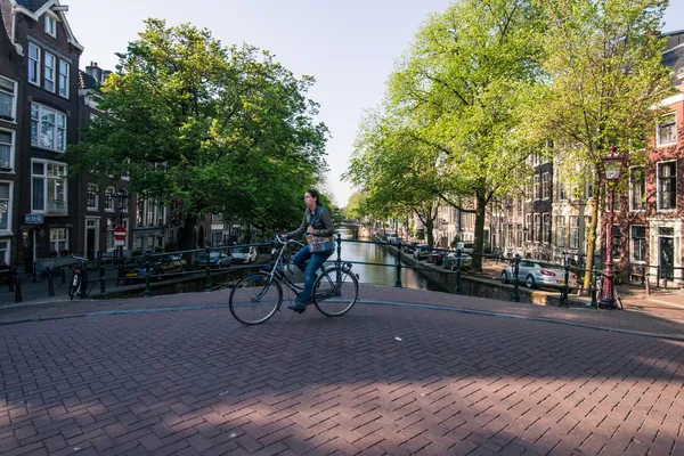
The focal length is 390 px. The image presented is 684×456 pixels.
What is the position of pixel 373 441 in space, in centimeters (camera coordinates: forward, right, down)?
(262, 21, 143)

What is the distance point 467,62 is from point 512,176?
23.1 feet

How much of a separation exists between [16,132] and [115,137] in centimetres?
836

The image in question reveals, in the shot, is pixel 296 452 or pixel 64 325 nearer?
pixel 296 452

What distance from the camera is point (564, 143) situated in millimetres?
16953

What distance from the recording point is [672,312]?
12.2m

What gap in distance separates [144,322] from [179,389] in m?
3.05

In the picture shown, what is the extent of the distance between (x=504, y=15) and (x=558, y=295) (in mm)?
16061

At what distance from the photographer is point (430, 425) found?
2869 mm

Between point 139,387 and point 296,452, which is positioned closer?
point 296,452

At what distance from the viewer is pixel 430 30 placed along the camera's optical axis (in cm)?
2336

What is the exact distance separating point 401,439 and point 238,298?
3.44 meters

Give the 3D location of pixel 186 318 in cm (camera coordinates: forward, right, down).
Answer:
(613, -243, 142)

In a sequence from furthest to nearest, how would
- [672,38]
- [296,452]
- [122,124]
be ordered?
[672,38], [122,124], [296,452]

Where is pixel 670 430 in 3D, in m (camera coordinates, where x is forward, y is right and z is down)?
(3.01, 2.52, 1.55)

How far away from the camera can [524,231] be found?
3691cm

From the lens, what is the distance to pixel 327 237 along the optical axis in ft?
19.1

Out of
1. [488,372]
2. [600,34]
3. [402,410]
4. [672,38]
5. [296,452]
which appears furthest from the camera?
[672,38]

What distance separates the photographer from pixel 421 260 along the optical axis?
1563 inches

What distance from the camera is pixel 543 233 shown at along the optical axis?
33.2 meters

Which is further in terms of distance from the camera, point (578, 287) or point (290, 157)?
point (290, 157)

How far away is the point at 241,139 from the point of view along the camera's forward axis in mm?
18875

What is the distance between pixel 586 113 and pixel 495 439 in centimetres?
1639
